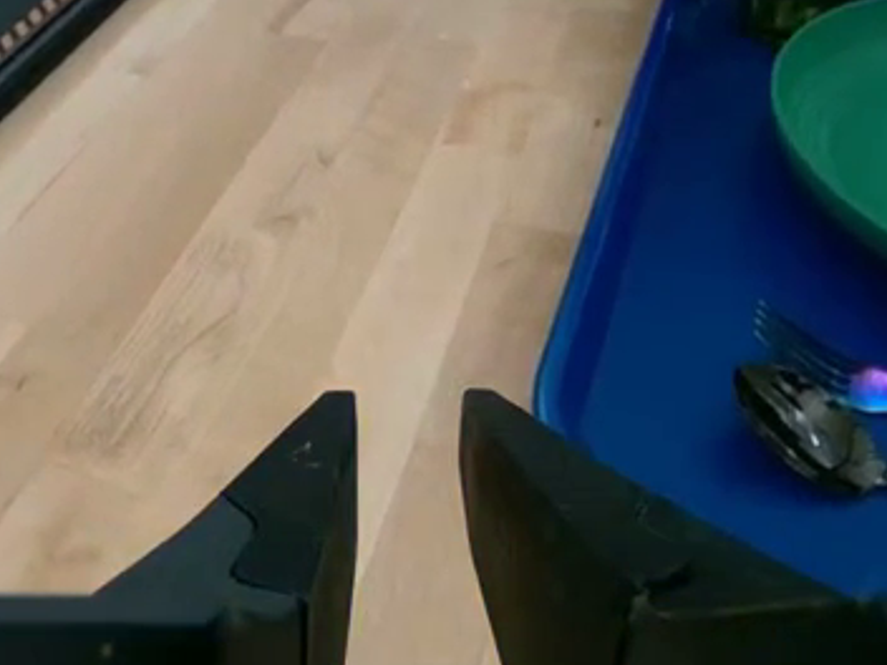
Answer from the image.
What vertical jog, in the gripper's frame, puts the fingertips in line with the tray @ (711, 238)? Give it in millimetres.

down by 50 mm

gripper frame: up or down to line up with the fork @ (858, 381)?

down

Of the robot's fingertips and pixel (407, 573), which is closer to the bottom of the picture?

pixel (407, 573)

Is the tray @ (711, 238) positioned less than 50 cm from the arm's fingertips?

yes

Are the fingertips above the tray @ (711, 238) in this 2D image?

no

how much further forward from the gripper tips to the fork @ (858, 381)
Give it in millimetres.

202 mm

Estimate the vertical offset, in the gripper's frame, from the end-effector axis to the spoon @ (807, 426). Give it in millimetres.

down by 89 mm

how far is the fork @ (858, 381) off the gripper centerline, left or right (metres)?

right by 0.202 m

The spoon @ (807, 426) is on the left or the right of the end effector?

right

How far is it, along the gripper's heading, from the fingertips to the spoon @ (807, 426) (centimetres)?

16.5 cm

